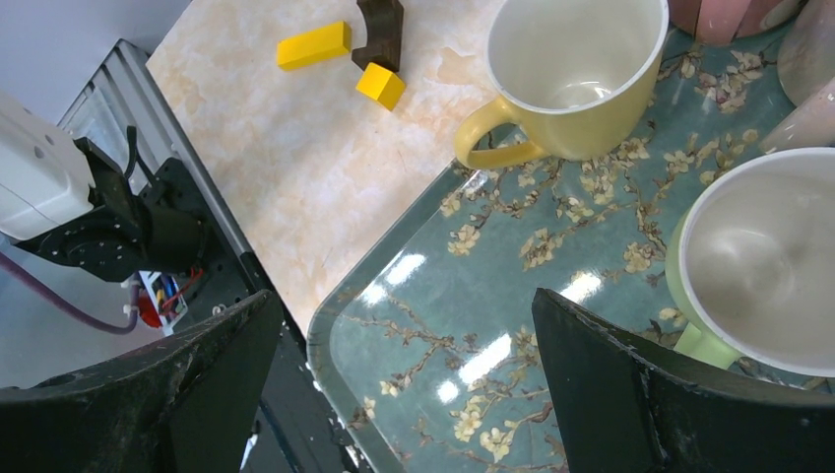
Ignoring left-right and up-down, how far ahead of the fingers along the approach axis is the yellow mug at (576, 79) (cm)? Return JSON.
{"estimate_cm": 17.6}
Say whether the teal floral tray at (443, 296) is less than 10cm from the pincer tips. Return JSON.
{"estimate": false}
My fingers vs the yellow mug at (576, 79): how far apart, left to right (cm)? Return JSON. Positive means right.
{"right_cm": 10.7}
